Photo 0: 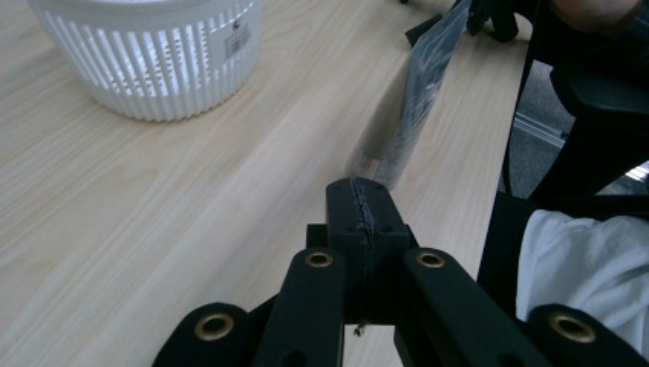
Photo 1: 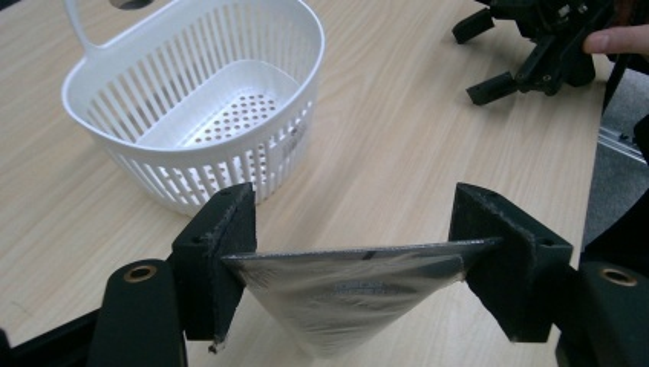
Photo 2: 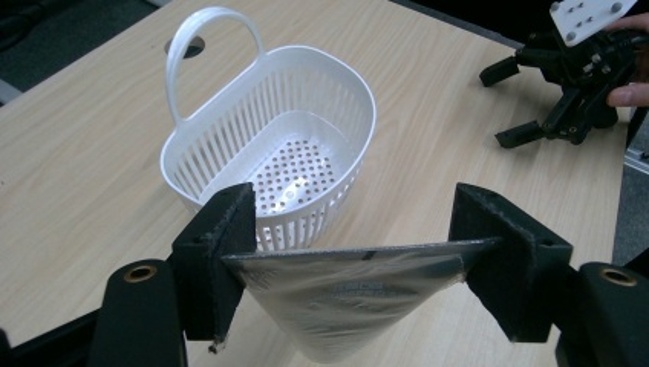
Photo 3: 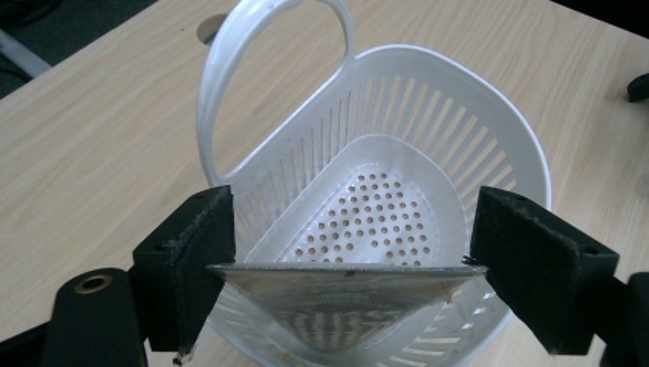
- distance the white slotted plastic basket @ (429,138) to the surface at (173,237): 17.5 cm
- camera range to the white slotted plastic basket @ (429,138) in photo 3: 20.9 cm
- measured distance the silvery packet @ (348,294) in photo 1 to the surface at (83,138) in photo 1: 29.8 cm
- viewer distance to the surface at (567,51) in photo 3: 32.3 cm
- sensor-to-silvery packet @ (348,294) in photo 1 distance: 7.8 cm
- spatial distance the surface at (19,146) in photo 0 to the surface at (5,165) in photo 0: 1.7 cm
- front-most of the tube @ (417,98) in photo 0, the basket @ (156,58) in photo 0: The tube
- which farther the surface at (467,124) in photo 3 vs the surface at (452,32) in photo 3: The surface at (452,32) in photo 3
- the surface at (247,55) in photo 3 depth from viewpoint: 30.8 cm
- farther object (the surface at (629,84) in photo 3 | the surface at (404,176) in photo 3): The surface at (629,84) in photo 3
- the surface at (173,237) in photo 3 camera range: 6.9 cm
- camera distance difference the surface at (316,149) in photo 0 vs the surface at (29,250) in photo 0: 7.6 cm
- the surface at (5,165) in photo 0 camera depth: 22.1 cm
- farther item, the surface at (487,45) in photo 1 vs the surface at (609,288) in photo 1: The surface at (487,45) in photo 1
